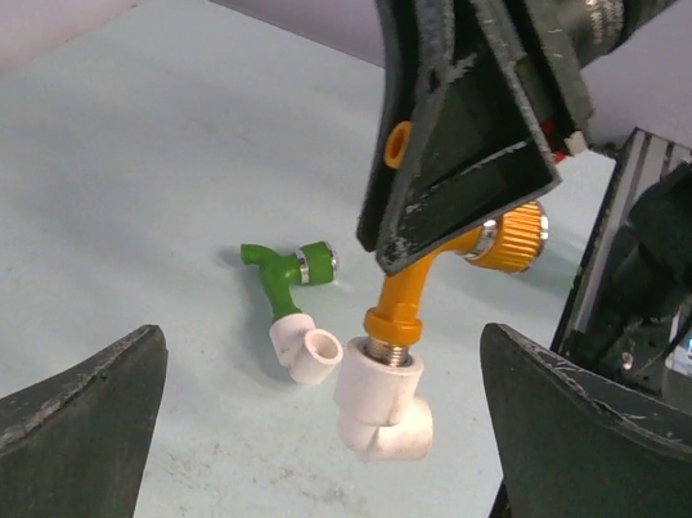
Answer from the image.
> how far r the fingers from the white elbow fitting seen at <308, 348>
I estimate 10.5 inches.
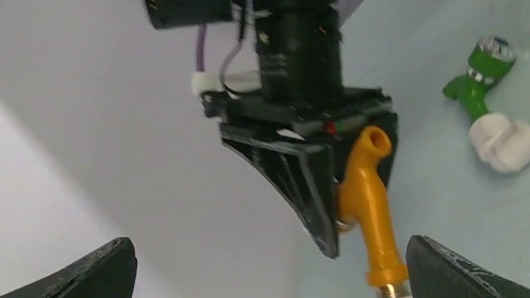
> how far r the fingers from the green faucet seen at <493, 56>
I estimate 14.6 inches.
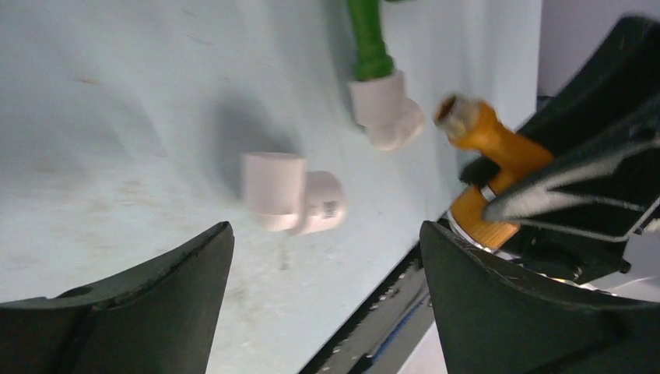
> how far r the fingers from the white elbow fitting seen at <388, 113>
I estimate 4.2 inches.
